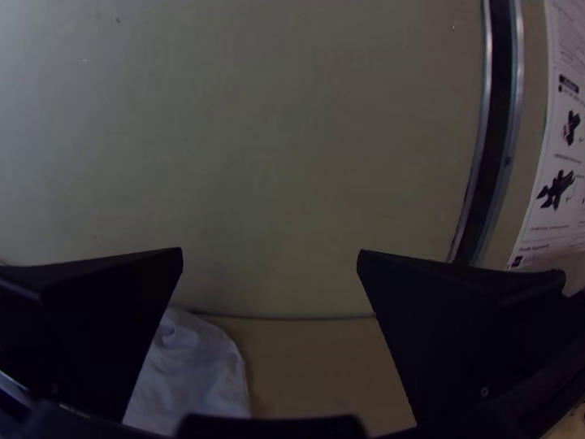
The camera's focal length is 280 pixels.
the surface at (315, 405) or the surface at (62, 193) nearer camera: the surface at (315, 405)
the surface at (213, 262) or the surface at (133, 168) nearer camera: the surface at (133, 168)
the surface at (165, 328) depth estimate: 45.0 cm
